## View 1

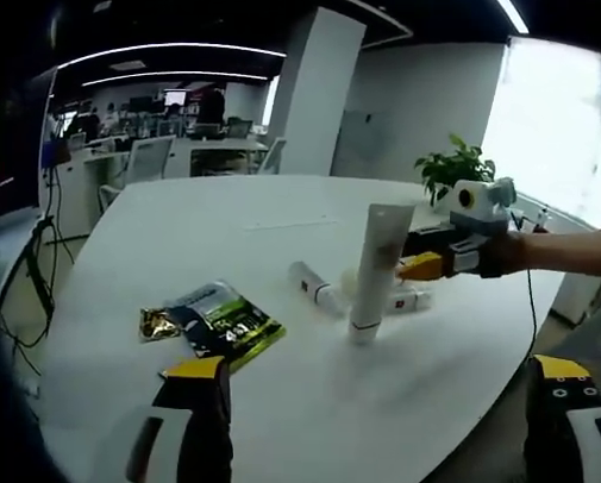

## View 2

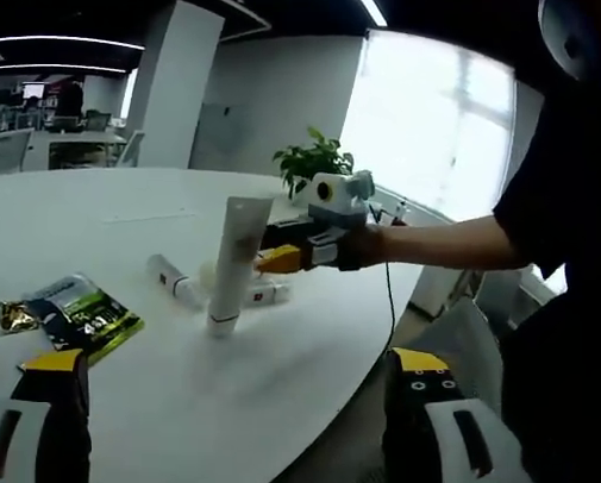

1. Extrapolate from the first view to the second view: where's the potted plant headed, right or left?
left
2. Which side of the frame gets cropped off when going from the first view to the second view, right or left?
left
